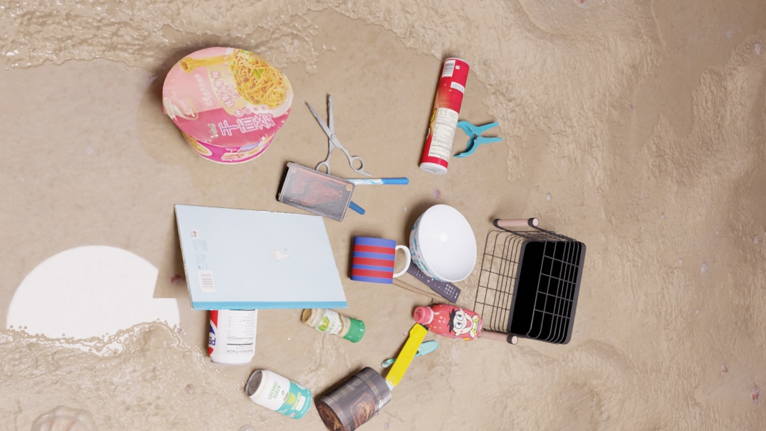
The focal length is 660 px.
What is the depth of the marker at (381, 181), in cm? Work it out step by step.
Edge pixels: (349, 181), (409, 181)
Physical size across the view ≈ 10.9 cm
Size in pixels = 409 − 349 = 60 px
Depth = focal length × physical size ÷ size in pixels = 660 × 10.9 ÷ 60 = 119.9 cm
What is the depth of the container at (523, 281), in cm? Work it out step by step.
Edge pixels: (534, 217), (513, 337)
Physical size across the view ≈ 24.0 cm
Size in pixels = √((534 − 513)² + (337 − 217)²) = 122 px
Depth = focal length × physical size ÷ size in pixels = 660 × 24.0 ÷ 122 = 129.8 cm
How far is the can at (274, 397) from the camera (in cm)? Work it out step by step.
Edge pixels: (247, 379), (309, 408)
Physical size across the view ≈ 11.1 cm
Size in pixels = √((309 − 247)² + (408 − 379)²) = 68 px
Depth = focal length × physical size ÷ size in pixels = 660 × 11.1 ÷ 68 = 107.7 cm
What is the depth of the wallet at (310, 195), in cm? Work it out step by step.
Edge pixels: (282, 181), (349, 203)
Physical size across the view ≈ 12.0 cm
Size in pixels = √((349 − 282)² + (203 − 181)²) = 71 px
Depth = focal length × physical size ÷ size in pixels = 660 × 12.0 ÷ 71 = 111.5 cm
